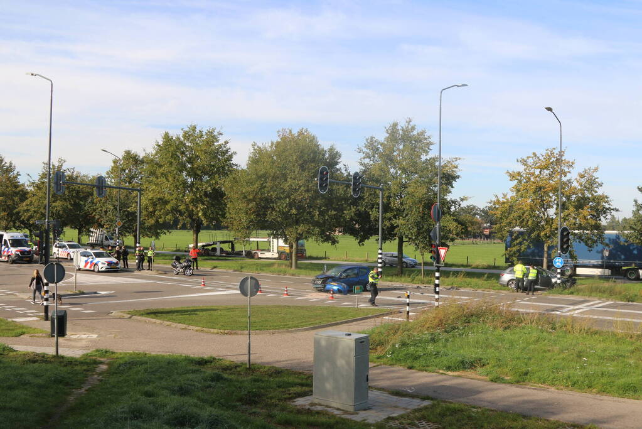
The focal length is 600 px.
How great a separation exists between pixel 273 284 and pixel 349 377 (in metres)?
24.6

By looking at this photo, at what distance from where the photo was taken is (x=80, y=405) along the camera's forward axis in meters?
9.05

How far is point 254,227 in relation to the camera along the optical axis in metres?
42.6

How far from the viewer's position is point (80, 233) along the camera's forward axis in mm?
67625

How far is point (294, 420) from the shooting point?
862 centimetres

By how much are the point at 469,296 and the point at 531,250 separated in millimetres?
20152

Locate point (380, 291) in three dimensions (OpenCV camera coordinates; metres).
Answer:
(3.10, 3.98, 31.03)

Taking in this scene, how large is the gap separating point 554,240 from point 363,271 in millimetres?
16952

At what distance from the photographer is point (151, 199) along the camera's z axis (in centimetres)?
5303

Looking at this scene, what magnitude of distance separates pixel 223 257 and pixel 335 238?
20.4 m

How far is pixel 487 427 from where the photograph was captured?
848 centimetres

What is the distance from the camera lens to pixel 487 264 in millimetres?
61719

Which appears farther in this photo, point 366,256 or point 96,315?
point 366,256

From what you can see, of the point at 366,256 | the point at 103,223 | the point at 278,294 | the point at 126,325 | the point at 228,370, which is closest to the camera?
the point at 228,370

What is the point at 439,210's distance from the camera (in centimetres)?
2327

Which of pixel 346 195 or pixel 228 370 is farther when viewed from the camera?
pixel 346 195

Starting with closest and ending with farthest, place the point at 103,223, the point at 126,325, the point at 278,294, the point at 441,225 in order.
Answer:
1. the point at 126,325
2. the point at 278,294
3. the point at 441,225
4. the point at 103,223

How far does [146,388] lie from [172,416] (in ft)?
6.56

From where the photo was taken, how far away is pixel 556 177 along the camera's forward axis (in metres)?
41.1

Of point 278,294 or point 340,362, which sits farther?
point 278,294

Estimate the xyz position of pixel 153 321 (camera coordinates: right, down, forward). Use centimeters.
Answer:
(-542, 345, 1933)

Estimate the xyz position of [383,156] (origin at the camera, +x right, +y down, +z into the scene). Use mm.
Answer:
(4449, -4138, 42344)

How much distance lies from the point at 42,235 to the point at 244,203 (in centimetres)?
1558
